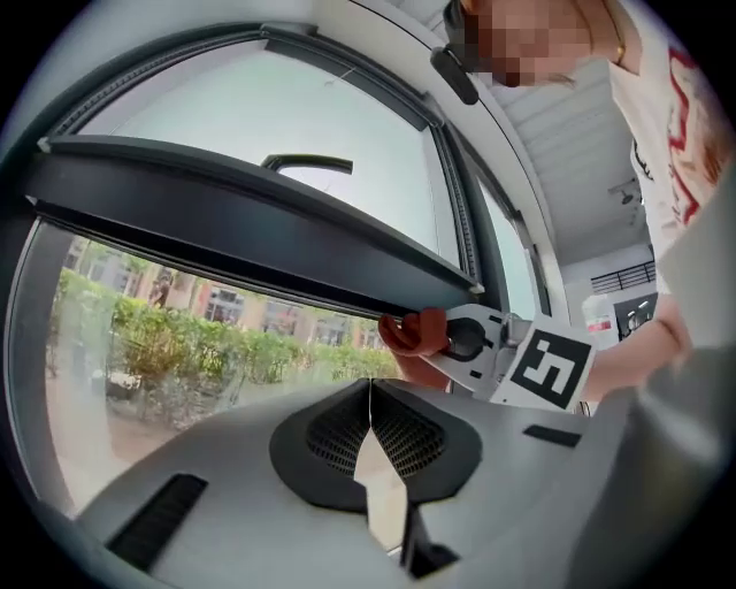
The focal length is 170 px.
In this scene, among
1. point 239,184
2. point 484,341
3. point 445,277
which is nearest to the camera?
point 239,184

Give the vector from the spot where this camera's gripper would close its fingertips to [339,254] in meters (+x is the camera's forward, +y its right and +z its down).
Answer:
(0.073, -0.039, -0.092)

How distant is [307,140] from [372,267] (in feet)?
0.96

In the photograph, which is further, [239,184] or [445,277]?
[445,277]

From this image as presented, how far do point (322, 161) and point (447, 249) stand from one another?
323 millimetres

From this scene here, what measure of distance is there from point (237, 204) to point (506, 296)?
0.47 metres

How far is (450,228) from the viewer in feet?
1.31

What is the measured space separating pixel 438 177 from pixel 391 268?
1.508 ft

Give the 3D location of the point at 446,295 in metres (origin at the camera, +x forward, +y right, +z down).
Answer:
(0.277, 0.131, 0.008)

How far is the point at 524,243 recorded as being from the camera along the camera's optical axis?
5.111ft

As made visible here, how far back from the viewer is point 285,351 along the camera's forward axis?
214 mm

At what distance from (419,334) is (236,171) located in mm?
252

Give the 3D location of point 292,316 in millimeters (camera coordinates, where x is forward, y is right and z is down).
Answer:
(226, -104, 36)

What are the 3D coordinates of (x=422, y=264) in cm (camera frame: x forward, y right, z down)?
(24.6, 7.9, -3.9)

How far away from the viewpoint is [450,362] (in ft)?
0.60

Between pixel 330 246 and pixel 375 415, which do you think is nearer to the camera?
pixel 375 415

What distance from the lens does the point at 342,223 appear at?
7.24 inches

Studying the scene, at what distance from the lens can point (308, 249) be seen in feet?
0.54

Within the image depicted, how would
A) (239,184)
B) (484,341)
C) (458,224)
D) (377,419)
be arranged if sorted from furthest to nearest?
1. (458,224)
2. (484,341)
3. (239,184)
4. (377,419)

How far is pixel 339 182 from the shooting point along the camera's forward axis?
282 mm

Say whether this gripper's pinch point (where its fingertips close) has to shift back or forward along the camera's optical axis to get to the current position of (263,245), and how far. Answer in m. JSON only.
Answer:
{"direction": "forward", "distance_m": 0.031}

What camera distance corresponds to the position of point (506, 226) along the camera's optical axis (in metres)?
1.10

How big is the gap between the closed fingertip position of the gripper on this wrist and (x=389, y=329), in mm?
92

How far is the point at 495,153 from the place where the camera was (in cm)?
116.5

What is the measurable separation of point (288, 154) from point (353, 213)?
0.14 m

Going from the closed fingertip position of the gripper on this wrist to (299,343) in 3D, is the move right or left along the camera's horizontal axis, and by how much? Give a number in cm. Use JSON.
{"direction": "left", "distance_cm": 10.4}
